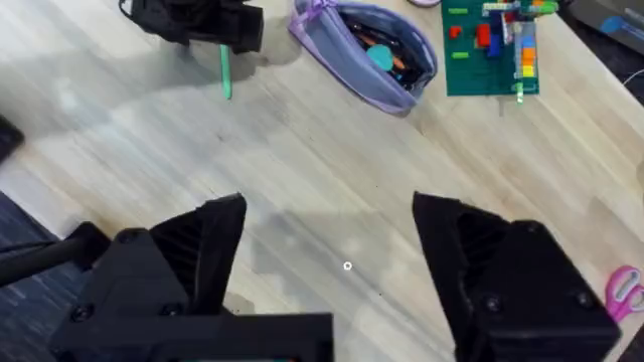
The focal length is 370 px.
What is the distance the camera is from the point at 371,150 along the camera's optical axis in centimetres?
55.4

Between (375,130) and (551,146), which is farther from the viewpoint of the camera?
(551,146)

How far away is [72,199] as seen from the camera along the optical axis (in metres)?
0.487

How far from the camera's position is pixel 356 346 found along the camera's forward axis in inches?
21.33

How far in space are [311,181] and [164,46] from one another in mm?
278

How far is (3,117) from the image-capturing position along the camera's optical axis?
1.563 feet

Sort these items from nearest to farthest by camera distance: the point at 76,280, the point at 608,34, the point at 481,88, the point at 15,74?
the point at 15,74
the point at 481,88
the point at 76,280
the point at 608,34

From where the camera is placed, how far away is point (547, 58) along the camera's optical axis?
60.6 cm

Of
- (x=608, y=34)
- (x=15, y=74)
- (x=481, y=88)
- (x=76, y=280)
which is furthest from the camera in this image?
(x=608, y=34)

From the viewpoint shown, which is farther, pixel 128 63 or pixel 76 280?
pixel 76 280

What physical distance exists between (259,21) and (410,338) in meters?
0.490

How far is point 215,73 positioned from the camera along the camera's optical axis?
1.710 ft

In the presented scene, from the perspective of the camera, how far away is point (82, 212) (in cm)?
48.8

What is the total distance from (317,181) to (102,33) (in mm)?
357

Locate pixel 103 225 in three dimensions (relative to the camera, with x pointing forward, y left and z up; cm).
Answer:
(49.2, 29.9, -6.7)

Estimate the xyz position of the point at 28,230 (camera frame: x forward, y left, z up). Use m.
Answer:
(1.219, 0.989, -0.183)

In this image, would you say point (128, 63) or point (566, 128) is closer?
point (128, 63)

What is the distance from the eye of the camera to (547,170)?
1.968 feet

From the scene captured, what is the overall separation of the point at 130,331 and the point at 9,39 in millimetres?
568

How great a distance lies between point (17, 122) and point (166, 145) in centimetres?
18.7

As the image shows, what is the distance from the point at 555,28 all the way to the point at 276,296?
622 millimetres

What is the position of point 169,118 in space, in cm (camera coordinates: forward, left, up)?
(51.0, 21.8, 8.0)

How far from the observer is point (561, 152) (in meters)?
0.605
